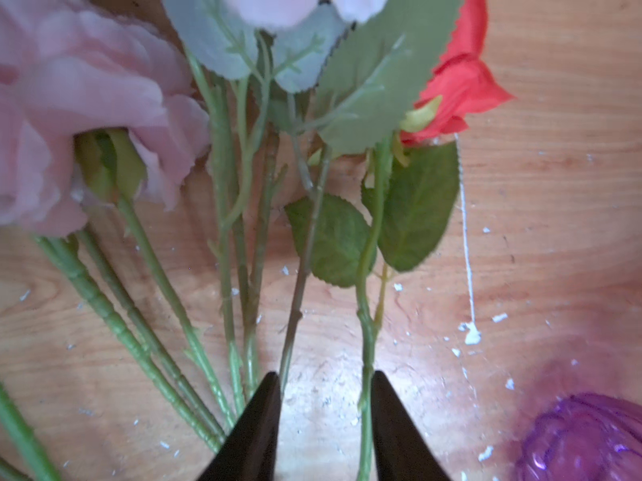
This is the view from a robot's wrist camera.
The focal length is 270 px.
camera distance difference the spot at pixel 178,292 vs the red rose at 460,83 - 3 centimeters
distance from camera to the spot at pixel 315,338 - 15 centimeters
depth of the spot at pixel 280,232 - 14 centimeters
camera depth of the spot at pixel 68,382 - 13 centimeters
the spot at pixel 129,73 distance to camera - 7 centimeters
estimated depth of the spot at pixel 167,292 - 13 centimeters
the spot at pixel 544,132 camera depth - 16 centimeters
